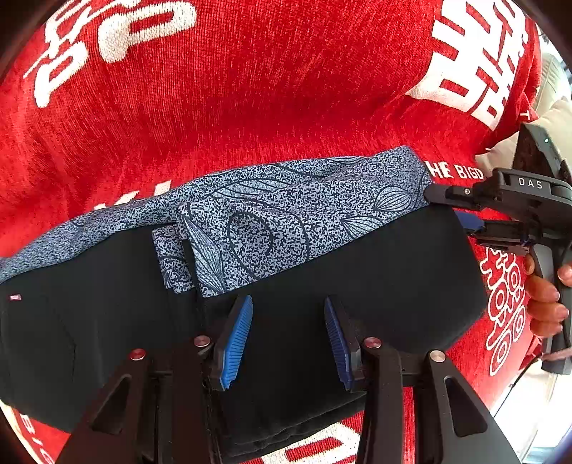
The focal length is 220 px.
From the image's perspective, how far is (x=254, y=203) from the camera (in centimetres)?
12.9

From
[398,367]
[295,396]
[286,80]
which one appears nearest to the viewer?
[398,367]

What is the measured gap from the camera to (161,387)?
5.6cm

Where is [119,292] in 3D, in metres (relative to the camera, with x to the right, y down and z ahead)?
(-0.120, 0.036, 0.121)

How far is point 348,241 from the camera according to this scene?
5.49 inches

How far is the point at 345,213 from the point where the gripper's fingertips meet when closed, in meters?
0.07

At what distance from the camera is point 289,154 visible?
0.18m

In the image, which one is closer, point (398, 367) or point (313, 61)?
point (398, 367)

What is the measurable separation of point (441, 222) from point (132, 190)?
26.7 cm

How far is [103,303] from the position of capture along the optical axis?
0.12 meters

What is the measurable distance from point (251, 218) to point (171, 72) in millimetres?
119

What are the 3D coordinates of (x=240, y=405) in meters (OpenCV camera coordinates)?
(-0.027, 0.094, 0.099)

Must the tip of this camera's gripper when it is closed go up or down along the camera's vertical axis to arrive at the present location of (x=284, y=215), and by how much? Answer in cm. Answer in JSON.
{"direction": "up", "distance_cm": 5.1}

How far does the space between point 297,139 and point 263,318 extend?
0.502 feet

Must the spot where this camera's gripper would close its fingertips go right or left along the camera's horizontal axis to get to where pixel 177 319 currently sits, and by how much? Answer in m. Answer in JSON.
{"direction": "left", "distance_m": 0.069}

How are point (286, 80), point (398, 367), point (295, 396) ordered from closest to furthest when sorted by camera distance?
point (398, 367) < point (295, 396) < point (286, 80)

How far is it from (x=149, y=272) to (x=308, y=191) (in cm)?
12.0

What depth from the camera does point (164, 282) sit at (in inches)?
4.95

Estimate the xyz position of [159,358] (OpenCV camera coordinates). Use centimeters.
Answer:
(-4.8, 4.4, 6.4)

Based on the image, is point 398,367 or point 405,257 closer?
point 398,367

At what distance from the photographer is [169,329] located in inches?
4.66

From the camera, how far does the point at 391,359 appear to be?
62 mm

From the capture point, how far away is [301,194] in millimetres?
134

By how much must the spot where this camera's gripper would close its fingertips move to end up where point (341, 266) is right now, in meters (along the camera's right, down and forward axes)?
(0.034, -0.019, 0.005)

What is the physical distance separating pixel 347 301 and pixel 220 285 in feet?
0.25

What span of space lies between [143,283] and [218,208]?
75mm

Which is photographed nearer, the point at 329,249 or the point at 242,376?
the point at 242,376
